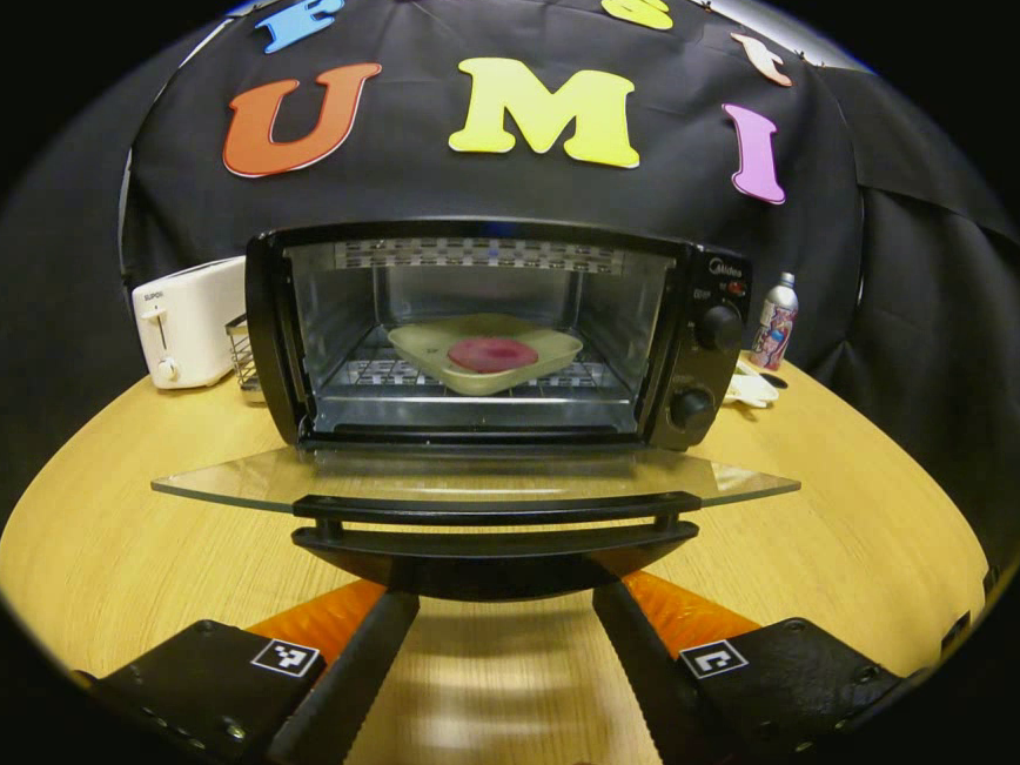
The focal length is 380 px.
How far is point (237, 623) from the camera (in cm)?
13.2
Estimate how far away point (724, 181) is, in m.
0.484
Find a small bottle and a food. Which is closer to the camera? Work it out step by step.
Small bottle: pixel (779, 309), depth ≈ 42.8 cm
Food: pixel (482, 354), depth ≈ 30.1 cm
Depths: 30.1 < 42.8
Answer: food
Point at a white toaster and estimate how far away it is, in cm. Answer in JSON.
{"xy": [194, 366], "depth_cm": 31.6}
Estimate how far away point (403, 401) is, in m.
0.269
